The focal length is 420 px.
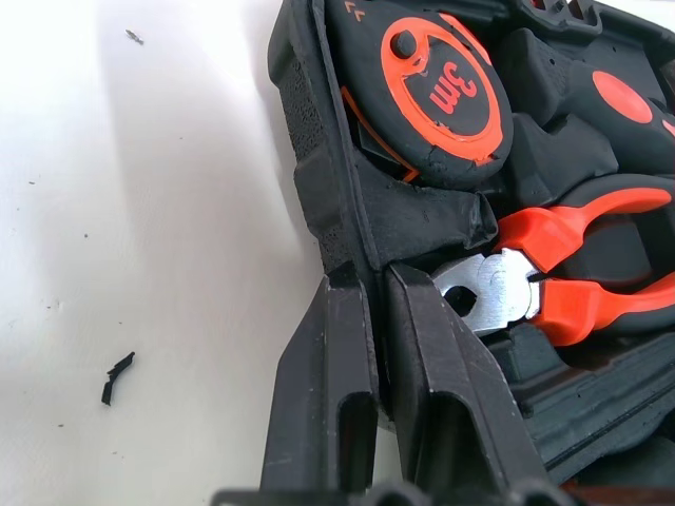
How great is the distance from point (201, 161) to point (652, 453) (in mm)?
149

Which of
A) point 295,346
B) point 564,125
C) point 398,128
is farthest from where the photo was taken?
point 564,125

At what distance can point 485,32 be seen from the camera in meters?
0.14

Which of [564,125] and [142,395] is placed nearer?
[142,395]

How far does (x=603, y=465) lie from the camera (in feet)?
0.35

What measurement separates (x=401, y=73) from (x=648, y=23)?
0.563 ft

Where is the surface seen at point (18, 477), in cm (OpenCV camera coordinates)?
(-6.4, 4.5, 8.2)

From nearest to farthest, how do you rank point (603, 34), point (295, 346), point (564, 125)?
point (295, 346) < point (564, 125) < point (603, 34)

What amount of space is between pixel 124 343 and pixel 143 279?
1.6cm

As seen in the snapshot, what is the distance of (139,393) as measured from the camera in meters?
0.10

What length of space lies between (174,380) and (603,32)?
217 millimetres

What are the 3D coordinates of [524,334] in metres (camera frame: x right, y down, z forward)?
(0.046, 0.020, 0.102)

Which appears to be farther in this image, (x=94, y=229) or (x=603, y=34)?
(x=603, y=34)

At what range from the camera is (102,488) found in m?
0.09

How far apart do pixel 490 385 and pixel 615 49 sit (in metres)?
0.19

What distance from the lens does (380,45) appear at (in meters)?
0.10

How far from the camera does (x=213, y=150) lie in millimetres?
118

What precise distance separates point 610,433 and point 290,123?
111 millimetres

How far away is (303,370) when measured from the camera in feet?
0.21

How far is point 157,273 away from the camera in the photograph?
104 mm

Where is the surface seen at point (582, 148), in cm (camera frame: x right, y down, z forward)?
(8.2, -3.6, 13.9)

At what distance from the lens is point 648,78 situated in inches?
7.49

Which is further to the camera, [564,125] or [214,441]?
[564,125]
